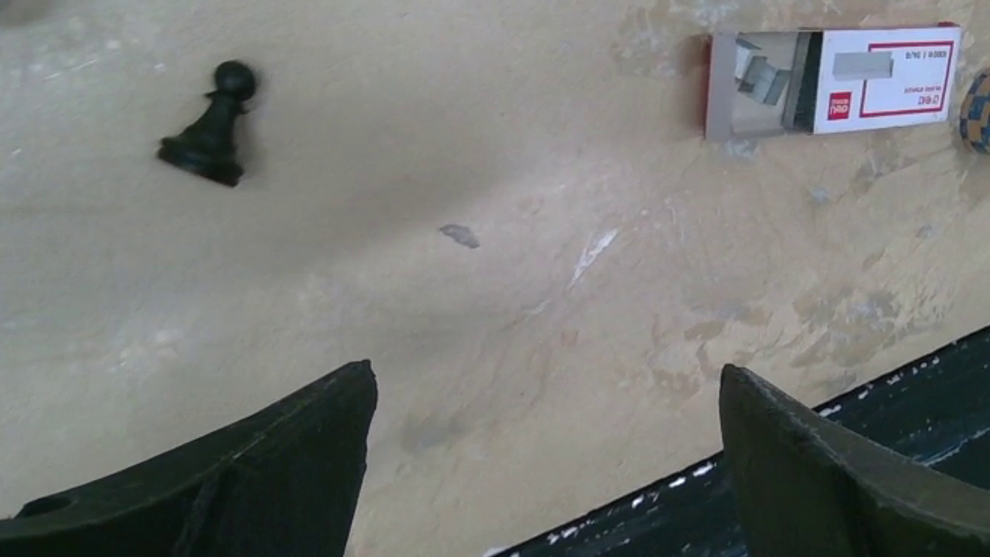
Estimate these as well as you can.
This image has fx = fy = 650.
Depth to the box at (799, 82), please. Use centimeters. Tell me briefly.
Looks like 23.8 centimeters.
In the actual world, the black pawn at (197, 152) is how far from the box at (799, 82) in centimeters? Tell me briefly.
19.8 centimeters or so.
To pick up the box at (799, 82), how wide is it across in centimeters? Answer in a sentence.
I'd estimate 3.6 centimeters.
